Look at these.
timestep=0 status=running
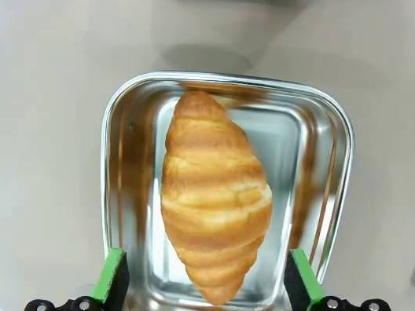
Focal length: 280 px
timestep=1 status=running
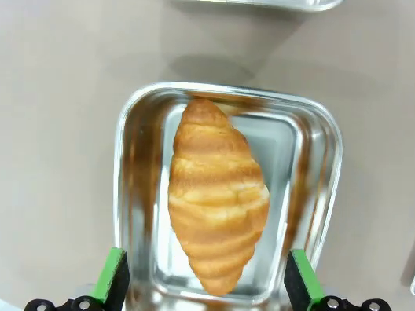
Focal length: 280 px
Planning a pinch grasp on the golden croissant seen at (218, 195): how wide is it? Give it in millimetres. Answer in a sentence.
It's about 68 mm across.

